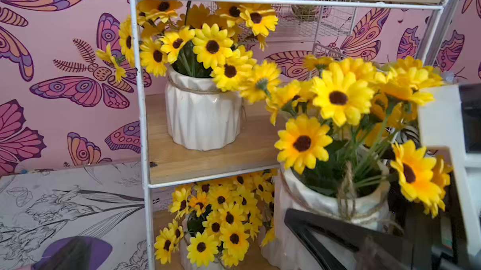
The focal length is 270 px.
The true width of the sunflower pot located at [202, 109] is 8.4 cm.
The distance from the camera to the sunflower pot located at [202, 109] is 27.9 cm.
